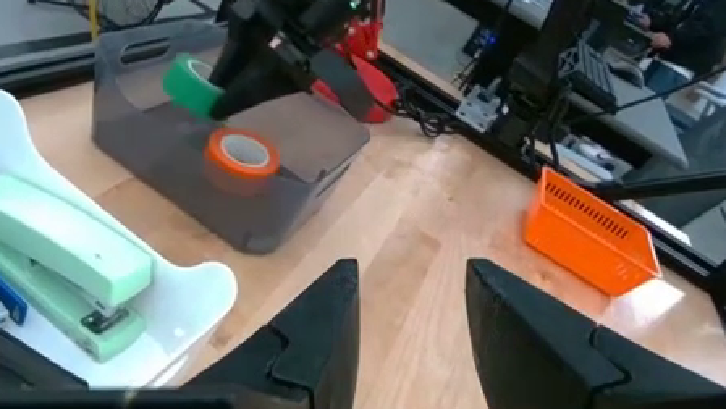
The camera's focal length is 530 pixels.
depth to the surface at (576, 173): 788 mm
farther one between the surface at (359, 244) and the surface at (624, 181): the surface at (624, 181)
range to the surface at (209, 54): 475 mm
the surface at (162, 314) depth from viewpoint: 288 mm
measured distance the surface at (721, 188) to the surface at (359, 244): 515 mm
